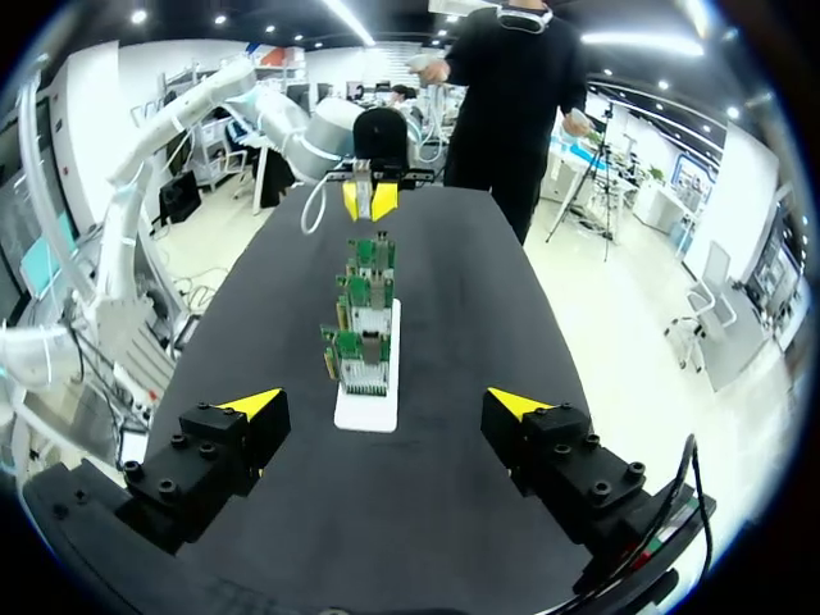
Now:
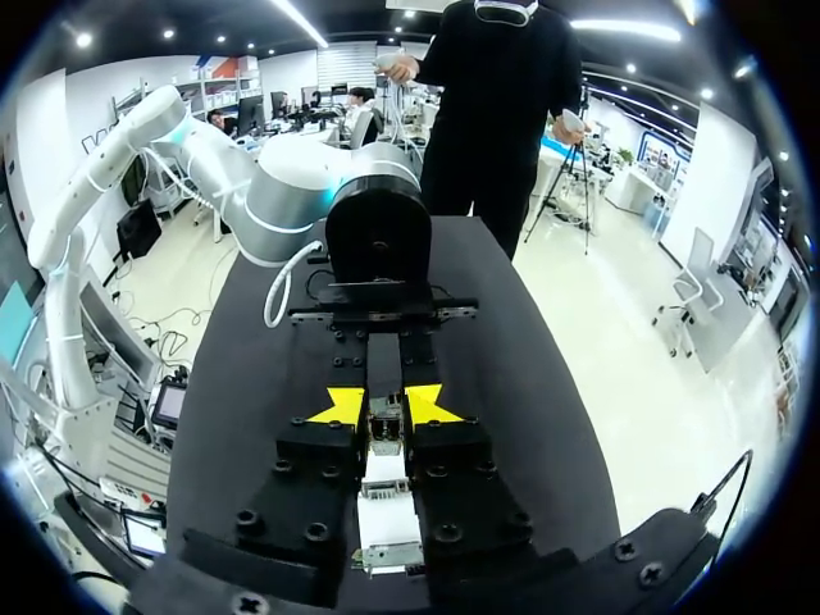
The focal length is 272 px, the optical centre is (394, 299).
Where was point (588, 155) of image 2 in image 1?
[615, 166]
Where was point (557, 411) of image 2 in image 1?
[532, 326]
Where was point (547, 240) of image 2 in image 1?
[569, 243]
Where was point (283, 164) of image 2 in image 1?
[332, 115]
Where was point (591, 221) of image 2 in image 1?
[614, 231]
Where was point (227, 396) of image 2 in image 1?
[258, 284]
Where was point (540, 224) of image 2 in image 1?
[563, 228]
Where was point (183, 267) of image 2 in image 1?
[221, 233]
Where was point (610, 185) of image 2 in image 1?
[637, 199]
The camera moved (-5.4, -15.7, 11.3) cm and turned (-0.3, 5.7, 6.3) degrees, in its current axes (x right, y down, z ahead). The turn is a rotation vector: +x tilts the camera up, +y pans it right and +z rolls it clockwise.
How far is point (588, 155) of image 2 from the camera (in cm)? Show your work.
Match in image 1: (615, 166)
Lens distortion: too large to triangulate
Estimated depth ~ 196.1 cm
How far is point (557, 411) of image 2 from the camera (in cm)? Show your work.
Match in image 1: (532, 326)
Lens distortion: too large to triangulate
Estimated depth ~ 34.4 cm
